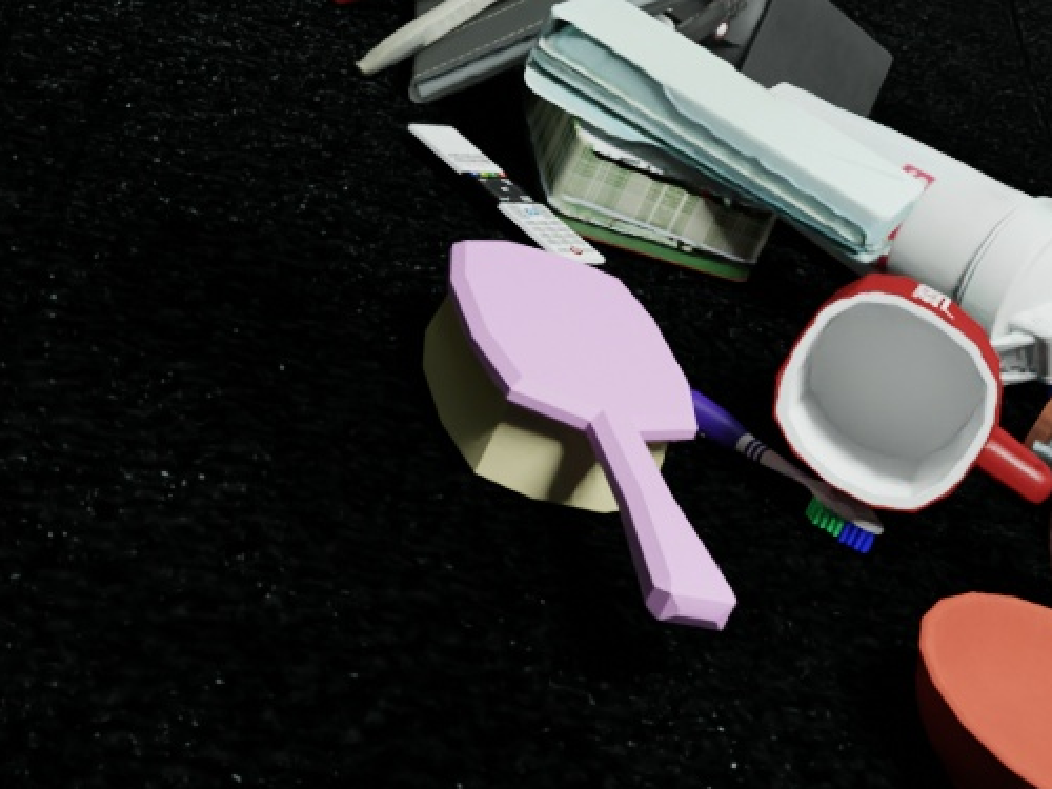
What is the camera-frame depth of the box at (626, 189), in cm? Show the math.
Edges: (524, 116), (767, 243)
True span parallel to the image plane: about 14.5 cm
Apparent span = sqrt((767 - 524)^2 + (243 - 116)^2) = 274 px
Focal length: about 1930 px
Distance = focal length * true span / apparent span = 1930 * 14.5 / 274 = 102.1 cm
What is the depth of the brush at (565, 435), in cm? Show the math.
Edges: (423, 349), (736, 601)
True span parallel to the image plane: about 14.4 cm
Apparent span = sqrt((736 - 423)^2 + (601 - 349)^2) = 402 px
Distance = focal length * true span / apparent span = 1930 * 14.4 / 402 = 69.1 cm
